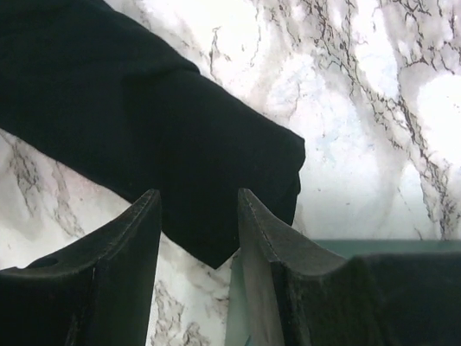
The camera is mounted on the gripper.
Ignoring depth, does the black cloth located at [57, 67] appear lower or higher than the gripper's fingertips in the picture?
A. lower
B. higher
B
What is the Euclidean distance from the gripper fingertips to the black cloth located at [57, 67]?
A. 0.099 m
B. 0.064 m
A
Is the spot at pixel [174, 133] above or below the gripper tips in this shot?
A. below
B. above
B
